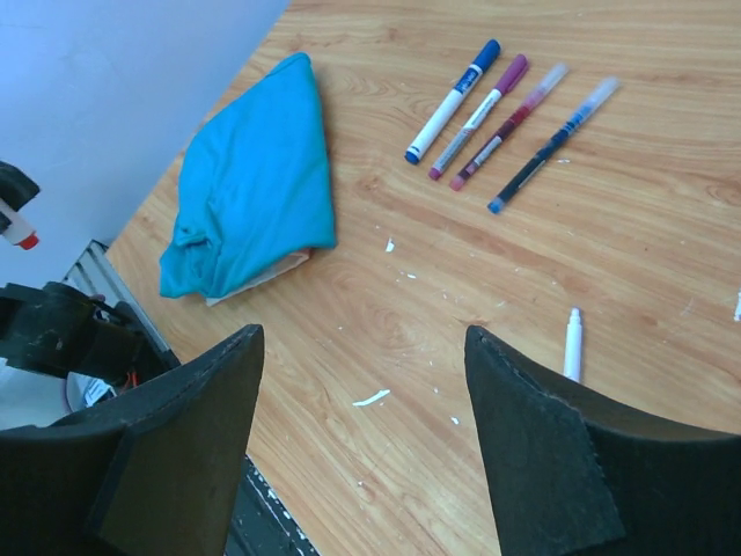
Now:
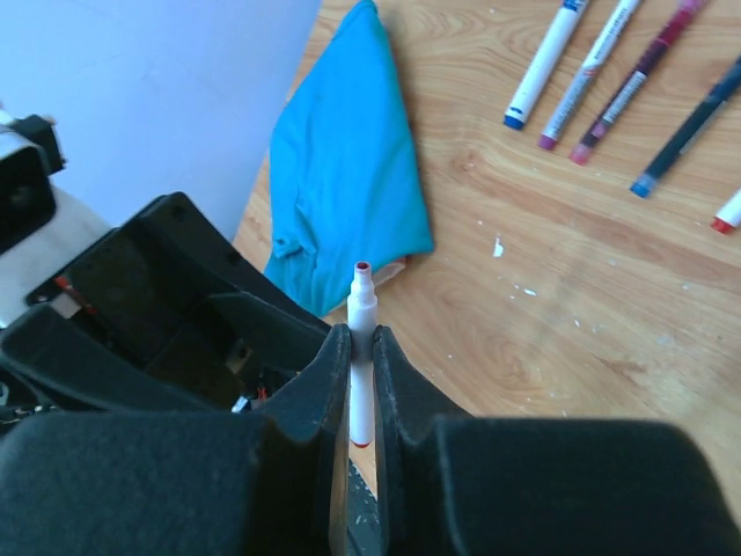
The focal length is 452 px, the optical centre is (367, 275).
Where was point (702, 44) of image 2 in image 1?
[533, 128]
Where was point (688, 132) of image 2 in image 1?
[523, 175]
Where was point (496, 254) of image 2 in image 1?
[387, 249]
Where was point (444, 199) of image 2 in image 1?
[349, 209]
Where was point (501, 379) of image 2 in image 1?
[383, 342]
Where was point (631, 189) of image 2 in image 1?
[488, 207]
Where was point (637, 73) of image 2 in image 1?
[496, 137]
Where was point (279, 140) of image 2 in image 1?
[198, 146]
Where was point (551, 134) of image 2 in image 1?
[438, 168]
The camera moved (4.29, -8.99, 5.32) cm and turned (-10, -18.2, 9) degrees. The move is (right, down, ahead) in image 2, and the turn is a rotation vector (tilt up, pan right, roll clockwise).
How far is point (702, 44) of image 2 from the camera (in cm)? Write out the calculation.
Same point in image 1: (533, 128)
Lens distortion: small
With the camera's turn undone = (533, 128) rotated by (10, 18.2, -9) degrees = (709, -52)
Parallax in y = -52 − 44 = -96 px
Pixels from centre = -52 − 275 = -327 px
Depth = (focal length × move down − pixels from centre × move ahead) ÷ parallax = (452 × (-8.99) − (-327) × 5.32) ÷ (-96) = (-4063.48 − (-1739.64)) ÷ (-96) = -2323.84 ÷ (-96) = 24.2 cm
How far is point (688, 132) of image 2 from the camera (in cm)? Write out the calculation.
Same point in image 1: (523, 175)
Lens distortion: small
With the camera's turn undone = (523, 175) rotated by (10, 18.2, -9) degrees = (698, 16)
Parallax in y = 16 − 132 = -116 px
Pixels from centre = 16 − 275 = -259 px
Depth = (focal length × move down − pixels from centre × move ahead) ÷ parallax = (452 × (-8.99) − (-259) × 5.32) ÷ (-116) = (-4063.48 − (-1377.88)) ÷ (-116) = -2685.6 ÷ (-116) = 23.2 cm
